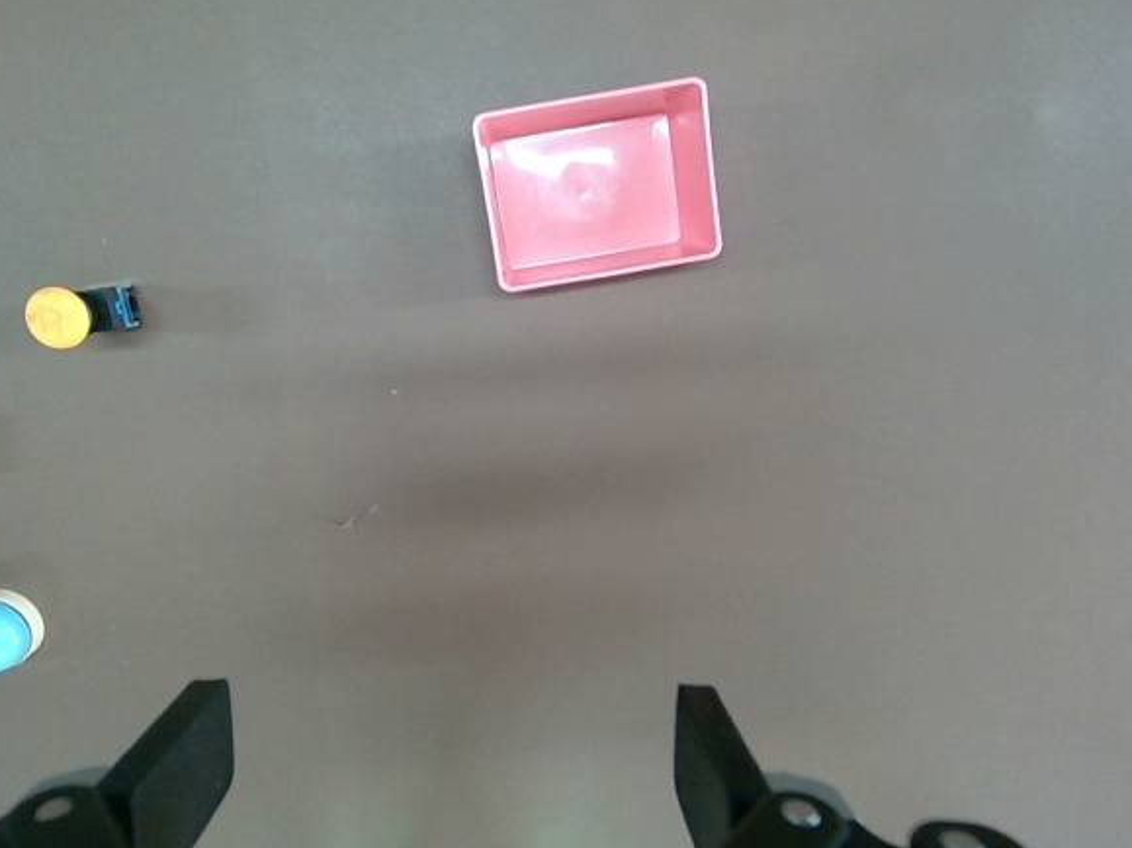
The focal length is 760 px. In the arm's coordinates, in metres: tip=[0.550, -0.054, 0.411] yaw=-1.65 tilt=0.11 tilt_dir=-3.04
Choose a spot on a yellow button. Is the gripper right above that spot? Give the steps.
Yellow button: pixel (67, 313)
Spot straight below the gripper: (480, 386)
Error right in the image ≈ -0.257 m
Error up in the image ≈ 0.064 m
Image right, in the arm's axes = (cos(yaw), sin(yaw)) = (cos(-1.65), sin(-1.65)) = (-0.079, -0.997)
Image up, in the arm's axes = (-sin(yaw), cos(yaw)) = (0.997, -0.079)
Move = error right · image right + error up · image up = -0.257 · (-0.079, -0.997) + 0.064 · (0.997, -0.079) = (0.084, 0.251) m
Goal = tip + move = (0.550, -0.054) + (0.084, 0.251) = (0.634, 0.197) m
Distance to move = √(0.084² + 0.251²) = 0.265 m
Lined up (within 0.02 m)? 0.265 ≥ 0.02, so no
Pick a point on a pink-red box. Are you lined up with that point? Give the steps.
Pink-red box: pixel (607, 270)
Spot straight below the gripper: (480, 386)
Error right in the image ≈ 0.088 m
Error up in the image ≈ 0.085 m
Image right, in the arm's axes = (cos(yaw), sin(yaw)) = (cos(-1.65), sin(-1.65)) = (-0.079, -0.997)
Image up, in the arm's axes = (-sin(yaw), cos(yaw)) = (0.997, -0.079)
Move = error right · image right + error up · image up = 0.088 · (-0.079, -0.997) + 0.085 · (0.997, -0.079) = (0.078, -0.094) m
Goal = tip + move = (0.550, -0.054) + (0.078, -0.094) = (0.628, -0.148) m
Distance to move = √(0.078² + (-0.094)²) = 0.122 m
Lined up (within 0.02 m)? 0.122 ≥ 0.02, so no
